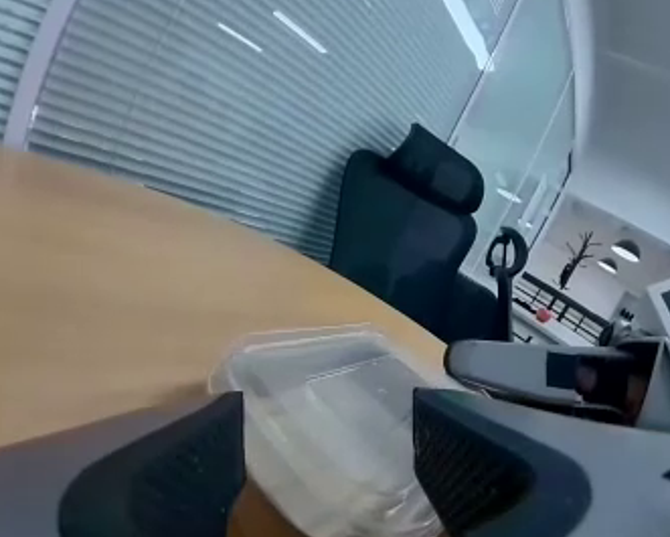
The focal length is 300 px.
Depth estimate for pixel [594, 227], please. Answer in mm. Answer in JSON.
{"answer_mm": 3287}

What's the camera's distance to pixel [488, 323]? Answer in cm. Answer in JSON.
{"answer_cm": 90.9}

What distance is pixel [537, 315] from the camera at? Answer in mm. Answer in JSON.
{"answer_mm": 1503}

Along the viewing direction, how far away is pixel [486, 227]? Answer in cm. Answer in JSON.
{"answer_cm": 184.0}

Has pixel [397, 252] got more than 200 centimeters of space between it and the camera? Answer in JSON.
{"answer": false}

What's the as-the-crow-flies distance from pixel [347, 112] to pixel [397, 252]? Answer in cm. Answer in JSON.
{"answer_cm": 41.4}

